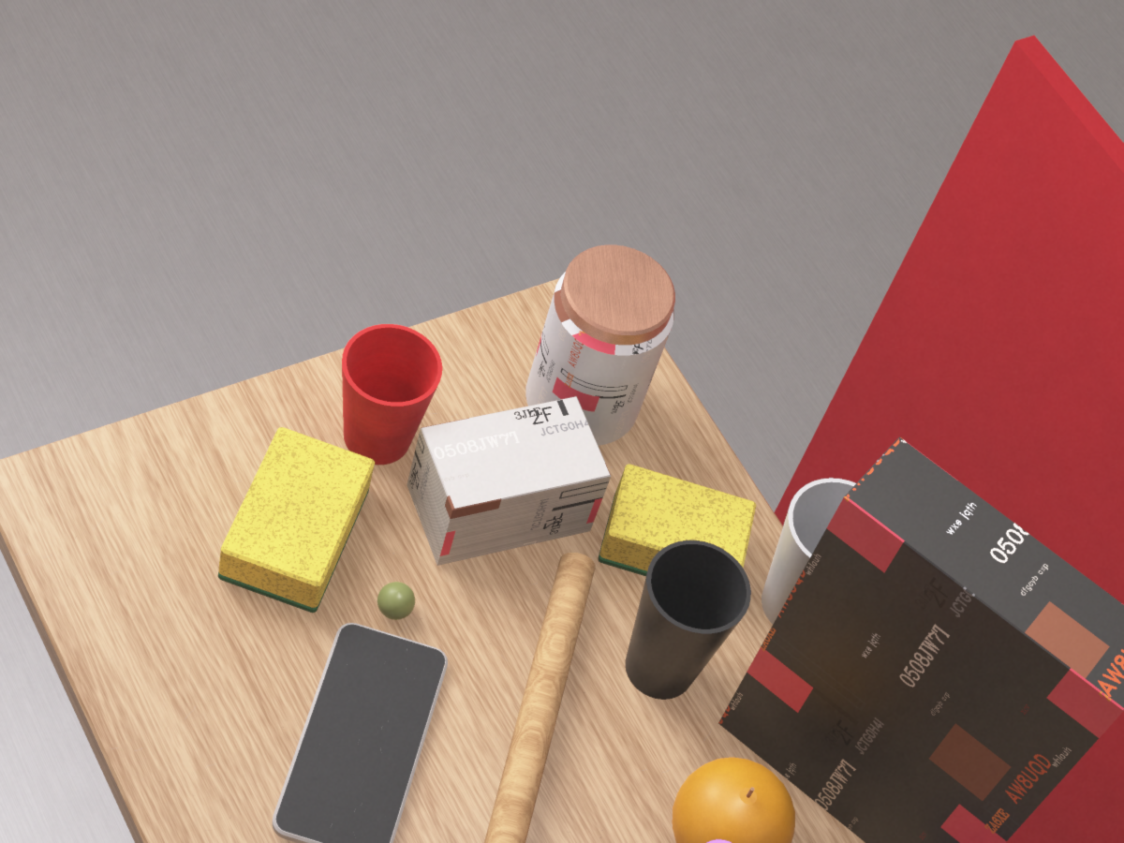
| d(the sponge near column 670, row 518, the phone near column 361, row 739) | 26 cm |
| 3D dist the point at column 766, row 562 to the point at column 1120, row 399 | 39 cm |
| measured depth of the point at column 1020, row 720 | 119 cm |
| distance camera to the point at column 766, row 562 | 148 cm |
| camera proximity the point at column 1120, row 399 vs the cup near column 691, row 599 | the cup near column 691, row 599 |
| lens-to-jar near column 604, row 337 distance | 140 cm |
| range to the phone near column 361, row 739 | 134 cm |
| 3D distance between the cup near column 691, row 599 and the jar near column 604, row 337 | 18 cm |
